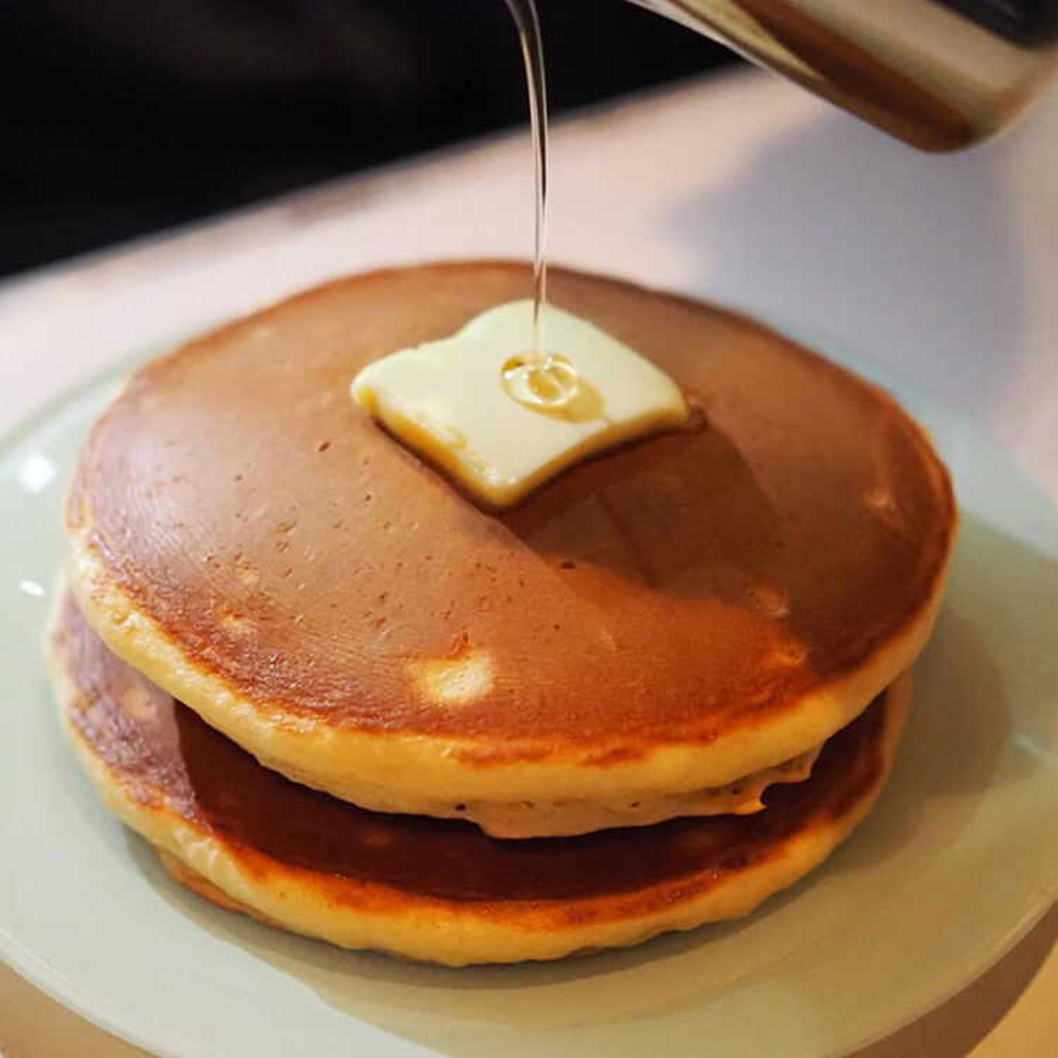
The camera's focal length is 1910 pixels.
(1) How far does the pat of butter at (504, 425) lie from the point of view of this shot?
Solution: Somewhere near 286 millimetres.
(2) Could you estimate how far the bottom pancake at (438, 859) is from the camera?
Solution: It's about 269 millimetres away.
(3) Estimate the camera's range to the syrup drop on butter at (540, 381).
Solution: The depth is 293 millimetres.
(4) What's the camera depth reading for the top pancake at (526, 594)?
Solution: Roughly 270 millimetres from the viewpoint.
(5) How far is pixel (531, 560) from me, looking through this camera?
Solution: The camera is 274 millimetres from pixel (531, 560).
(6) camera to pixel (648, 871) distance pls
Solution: The depth is 269 millimetres.
